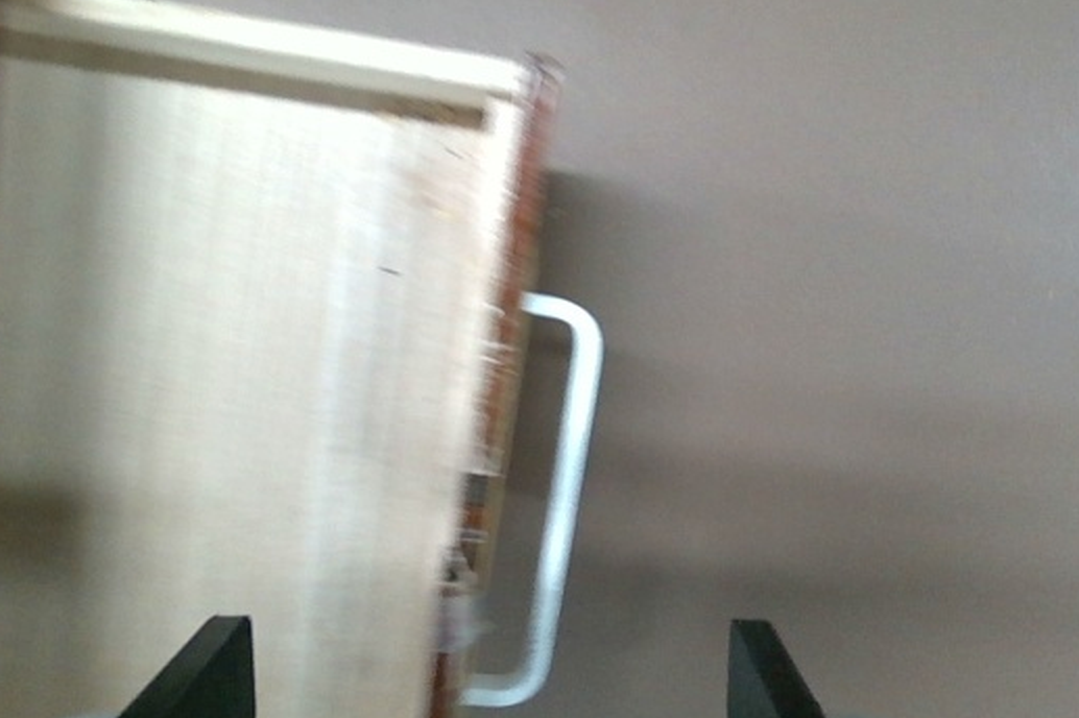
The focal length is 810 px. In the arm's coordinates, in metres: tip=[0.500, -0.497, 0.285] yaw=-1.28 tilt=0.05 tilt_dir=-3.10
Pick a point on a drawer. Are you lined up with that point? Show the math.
Drawer: at (226, 428)
Going straight down, the gripper lands at: (533, 372)
Offset right in the image ≈ -0.126 m
Offset up in the image ≈ 0.000 m
Image right, in the arm's axes = (cos(yaw), sin(yaw)) = (cos(-1.28), sin(-1.28)) = (0.287, -0.958)
Image up, in the arm's axes = (-sin(yaw), cos(yaw)) = (0.958, 0.287)
Move = offset right · image right + offset up · image up = -0.126 · (0.287, -0.958) + 0.000 · (0.958, 0.287) = (-0.036, 0.121) m
New position = tip + move = (0.500, -0.497) + (-0.036, 0.121) = (0.464, -0.376) m
Distance to move = √((-0.036)² + 0.121²) = 0.126 m
Lined up (within 0.02 m)? 0.126 ≥ 0.02, so no
